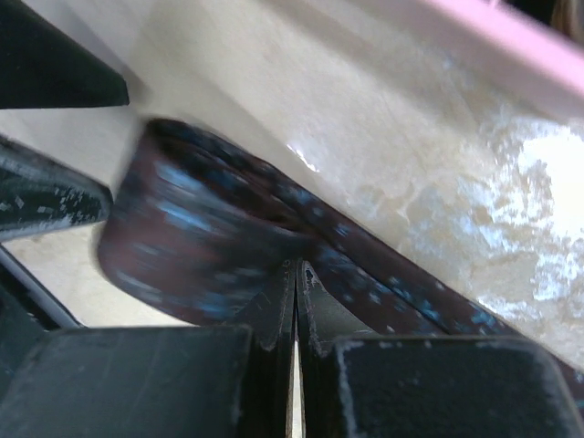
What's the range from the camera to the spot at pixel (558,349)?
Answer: Approximately 14.6cm.
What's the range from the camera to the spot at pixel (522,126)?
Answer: Approximately 13.2cm.
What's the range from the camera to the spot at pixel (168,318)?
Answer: Approximately 21.5cm.
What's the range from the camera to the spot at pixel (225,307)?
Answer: Approximately 14.6cm.
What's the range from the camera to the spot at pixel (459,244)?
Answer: Approximately 14.9cm.
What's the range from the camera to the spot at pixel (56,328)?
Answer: Approximately 25.8cm.
